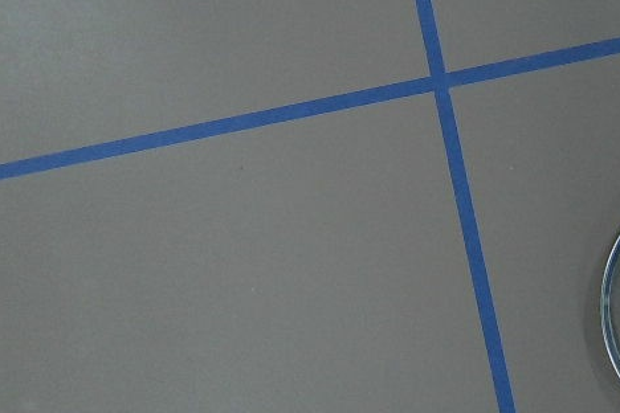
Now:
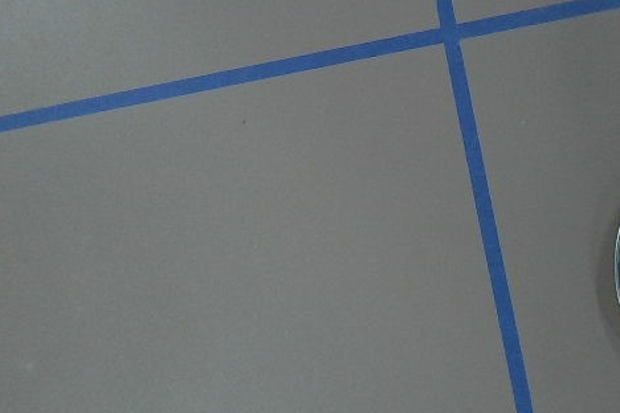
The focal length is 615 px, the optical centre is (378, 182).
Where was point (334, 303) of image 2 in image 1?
[329, 344]
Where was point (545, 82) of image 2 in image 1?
[531, 129]
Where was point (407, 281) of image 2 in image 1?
[399, 322]
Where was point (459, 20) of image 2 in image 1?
[448, 69]
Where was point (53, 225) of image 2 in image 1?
[56, 269]
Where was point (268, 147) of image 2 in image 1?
[264, 192]
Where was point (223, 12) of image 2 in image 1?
[220, 62]
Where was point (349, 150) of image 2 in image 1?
[342, 195]
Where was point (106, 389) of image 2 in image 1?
out of view
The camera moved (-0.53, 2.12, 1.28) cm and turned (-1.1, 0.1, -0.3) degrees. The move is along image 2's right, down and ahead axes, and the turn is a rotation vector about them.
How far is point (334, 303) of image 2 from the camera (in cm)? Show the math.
In image 1: (329, 344)
Lens distortion: small
With the camera's turn undone = (329, 344) rotated by (1.1, -0.1, 0.3) degrees = (327, 331)
Shift in y = 331 - 303 = 28 px
Pixels from centre = 331 - 182 = 149 px
Depth = (focal length * move down - pixels from centre * move ahead) / shift = (615 * 2.12 - 149 * 1.28) / 28 = (1303.8 - 190.72) / 28 = 1113.08 / 28 = 39.8 cm
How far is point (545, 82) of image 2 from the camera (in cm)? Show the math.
In image 1: (531, 129)
Lens distortion: small
With the camera's turn undone = (531, 129) rotated by (1.1, -0.1, 0.3) degrees = (530, 118)
Shift in y = 118 - 82 = 36 px
Pixels from centre = 118 - 182 = -64 px
Depth = (focal length * move down - pixels from centre * move ahead) / shift = (615 * 2.12 - (-64) * 1.28) / 36 = (1303.8 - (-81.92)) / 36 = 1385.72 / 36 = 38.5 cm
